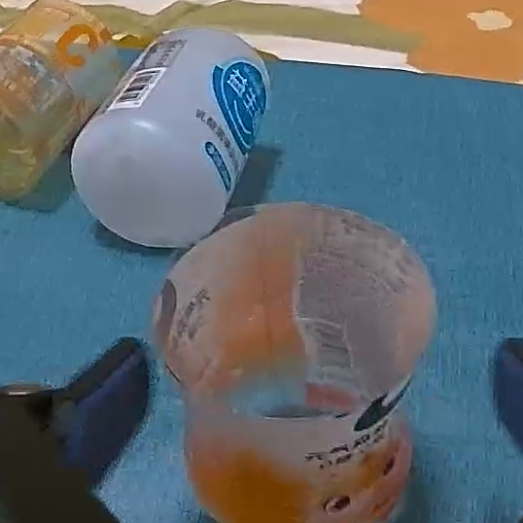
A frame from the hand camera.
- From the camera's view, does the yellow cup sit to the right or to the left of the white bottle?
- Left
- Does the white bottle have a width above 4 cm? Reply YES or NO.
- YES
